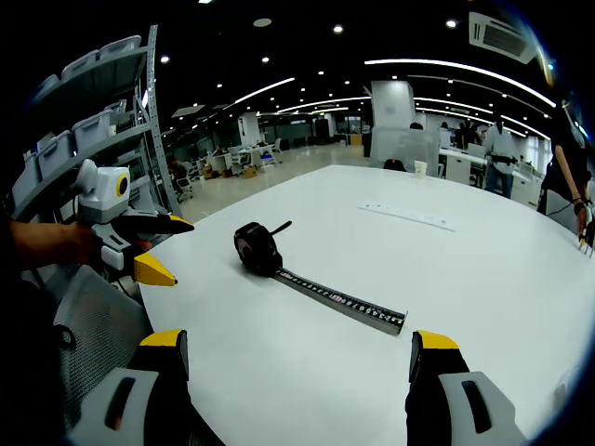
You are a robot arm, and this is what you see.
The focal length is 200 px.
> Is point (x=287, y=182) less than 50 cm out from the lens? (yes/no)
No.
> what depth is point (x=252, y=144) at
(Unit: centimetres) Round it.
Roughly 532 cm.
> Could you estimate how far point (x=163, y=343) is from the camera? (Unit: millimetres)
Roughly 71 mm.
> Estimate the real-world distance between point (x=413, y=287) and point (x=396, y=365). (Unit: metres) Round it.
Roughly 0.14 m.
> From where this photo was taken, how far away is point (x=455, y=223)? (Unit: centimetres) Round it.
Roughly 40 cm.
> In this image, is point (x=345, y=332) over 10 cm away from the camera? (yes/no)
Yes.
